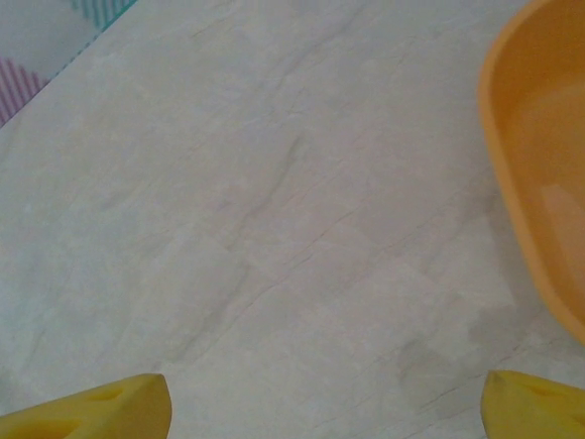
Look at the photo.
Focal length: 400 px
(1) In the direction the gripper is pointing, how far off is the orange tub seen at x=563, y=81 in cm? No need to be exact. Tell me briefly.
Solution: 16 centimetres.
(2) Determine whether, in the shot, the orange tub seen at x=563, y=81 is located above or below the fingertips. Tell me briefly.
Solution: The orange tub seen at x=563, y=81 appears above the fingertips in the shot.
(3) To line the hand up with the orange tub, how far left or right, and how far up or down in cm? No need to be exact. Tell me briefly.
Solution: Jog 13 centimetres right and 6 centimetres up.
